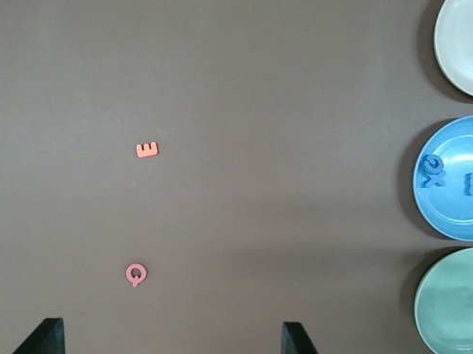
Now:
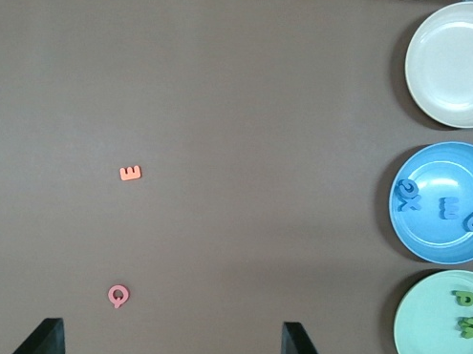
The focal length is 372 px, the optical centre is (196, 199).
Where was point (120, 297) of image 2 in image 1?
[138, 275]
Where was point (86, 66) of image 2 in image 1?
[99, 38]
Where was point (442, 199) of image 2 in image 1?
[468, 175]
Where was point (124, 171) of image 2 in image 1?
[141, 147]
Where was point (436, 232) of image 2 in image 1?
[460, 209]
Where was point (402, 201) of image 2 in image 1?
[426, 177]
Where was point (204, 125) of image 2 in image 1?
[222, 99]
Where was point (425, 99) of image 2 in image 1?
[454, 70]
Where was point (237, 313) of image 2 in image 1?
[256, 291]
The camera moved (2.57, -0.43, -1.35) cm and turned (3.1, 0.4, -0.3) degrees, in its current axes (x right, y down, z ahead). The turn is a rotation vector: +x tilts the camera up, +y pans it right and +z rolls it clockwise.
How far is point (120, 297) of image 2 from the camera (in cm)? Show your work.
In image 1: (138, 275)
Lens distortion: small
Without the rotation = (138, 275) rotated by (-3.1, -0.4, 0.3) degrees = (134, 296)
Disparity in x = 134 − 120 = 14 px
Pixels from centre = 134 − 196 = -62 px
Depth = (focal length × move right − pixels from centre × move ahead) ÷ disparity = (372 × 2.57 − (-62) × (-1.35)) ÷ 14 = (956.04 − 83.7) ÷ 14 = 872.34 ÷ 14 = 62.3 cm
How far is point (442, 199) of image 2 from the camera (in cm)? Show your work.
In image 1: (468, 175)
Lens distortion: small
Without the rotation = (468, 175) rotated by (-3.1, -0.4, 0.3) degrees = (464, 197)
Disparity in x = 464 − 442 = 22 px
Pixels from centre = 464 − 196 = 268 px
Depth = (focal length × move right − pixels from centre × move ahead) ÷ disparity = (372 × 2.57 − 268 × (-1.35)) ÷ 22 = (956.04 − (-361.8)) ÷ 22 = 1317.84 ÷ 22 = 59.9 cm
